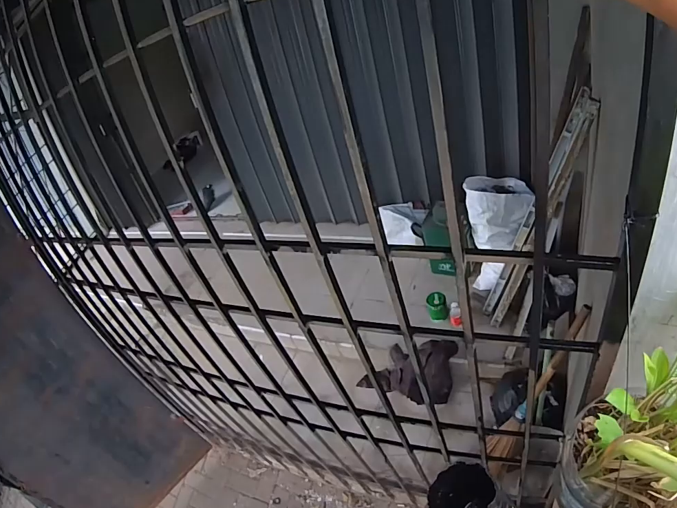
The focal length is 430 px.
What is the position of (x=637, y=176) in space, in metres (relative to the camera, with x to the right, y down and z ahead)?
(0.318, -0.092, 0.372)

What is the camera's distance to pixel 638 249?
0.424 meters

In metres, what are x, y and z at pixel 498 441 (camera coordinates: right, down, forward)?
(0.537, 0.664, 1.303)

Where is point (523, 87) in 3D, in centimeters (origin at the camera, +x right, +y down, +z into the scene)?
(76.2, -74.8, 161.8)

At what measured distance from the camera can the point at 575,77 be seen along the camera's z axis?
1.402 m

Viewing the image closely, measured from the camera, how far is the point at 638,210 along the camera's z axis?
392 millimetres

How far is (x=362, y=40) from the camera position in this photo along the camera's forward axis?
1863 mm

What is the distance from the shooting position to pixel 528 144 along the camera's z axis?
5.791 feet

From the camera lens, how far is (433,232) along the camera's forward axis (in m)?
2.149

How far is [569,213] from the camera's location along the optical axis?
5.941 feet

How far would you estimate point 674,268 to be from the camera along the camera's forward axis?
1.655 feet

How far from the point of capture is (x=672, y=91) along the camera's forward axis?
295 mm
